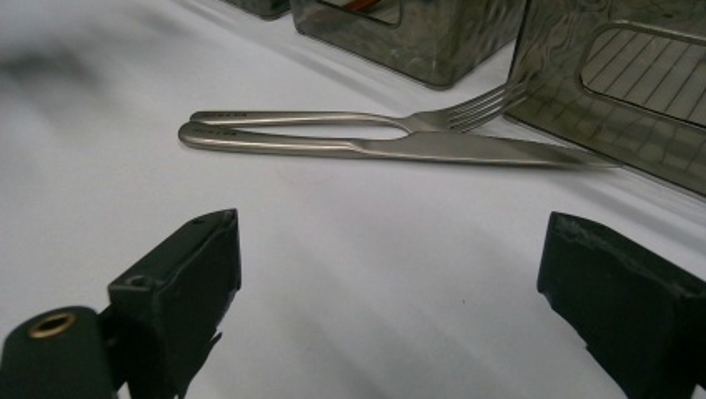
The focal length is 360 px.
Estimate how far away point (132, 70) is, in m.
0.280
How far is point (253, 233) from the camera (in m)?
0.164
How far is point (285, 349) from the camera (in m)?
0.128
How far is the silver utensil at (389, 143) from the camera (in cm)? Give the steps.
Real size ≈ 21.7 cm
Edges: (178, 134), (588, 153)
Size in the image = √((588 − 178)² + (153 − 134)²) = 410 px
Distance from the camera = focal length × real size / size in the image = 360 × 21.7 / 410 = 19.1 cm
